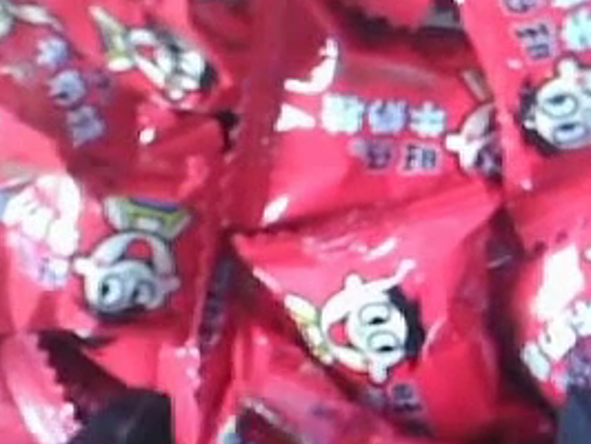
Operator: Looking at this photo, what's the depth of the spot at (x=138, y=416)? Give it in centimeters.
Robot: 10.8 centimeters
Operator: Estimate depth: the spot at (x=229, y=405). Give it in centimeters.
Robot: 13.3 centimeters
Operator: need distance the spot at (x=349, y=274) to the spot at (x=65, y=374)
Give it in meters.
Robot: 0.043 meters
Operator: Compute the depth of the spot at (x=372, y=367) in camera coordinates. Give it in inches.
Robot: 5.0 inches
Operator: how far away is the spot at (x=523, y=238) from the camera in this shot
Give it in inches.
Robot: 4.9 inches
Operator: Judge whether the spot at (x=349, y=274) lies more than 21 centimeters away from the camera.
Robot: No
